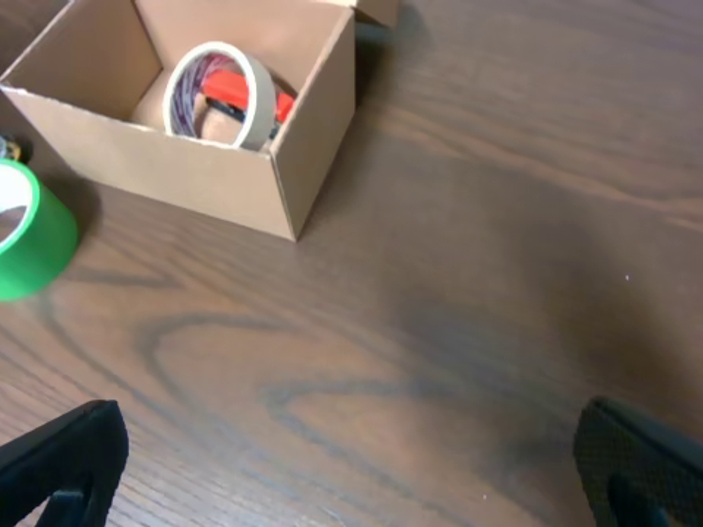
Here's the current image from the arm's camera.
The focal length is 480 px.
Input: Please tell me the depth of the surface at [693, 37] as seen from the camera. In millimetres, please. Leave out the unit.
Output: 436
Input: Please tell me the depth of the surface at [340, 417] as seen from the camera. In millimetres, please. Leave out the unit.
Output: 294
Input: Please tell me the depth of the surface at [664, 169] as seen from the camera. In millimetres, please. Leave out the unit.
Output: 371
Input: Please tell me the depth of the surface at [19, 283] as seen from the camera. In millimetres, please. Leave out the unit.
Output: 322
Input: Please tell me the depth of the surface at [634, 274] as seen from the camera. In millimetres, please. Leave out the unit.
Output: 332
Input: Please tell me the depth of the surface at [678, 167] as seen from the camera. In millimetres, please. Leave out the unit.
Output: 371
